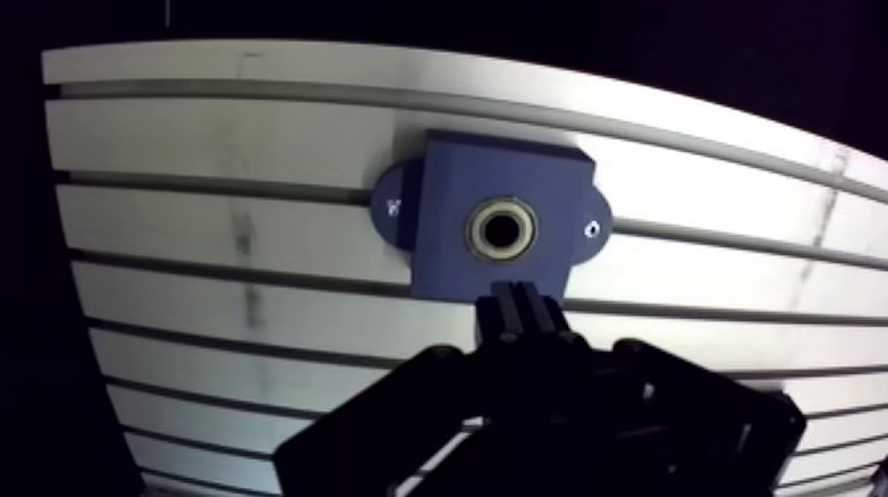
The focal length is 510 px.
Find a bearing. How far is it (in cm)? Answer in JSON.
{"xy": [502, 229], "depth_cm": 22.6}
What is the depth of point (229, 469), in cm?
33.8
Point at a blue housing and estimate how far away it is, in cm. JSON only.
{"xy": [449, 198], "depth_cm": 21.9}
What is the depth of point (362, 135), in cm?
23.1
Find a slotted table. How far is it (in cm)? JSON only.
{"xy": [198, 159], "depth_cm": 23.3}
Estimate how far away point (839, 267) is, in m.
0.264
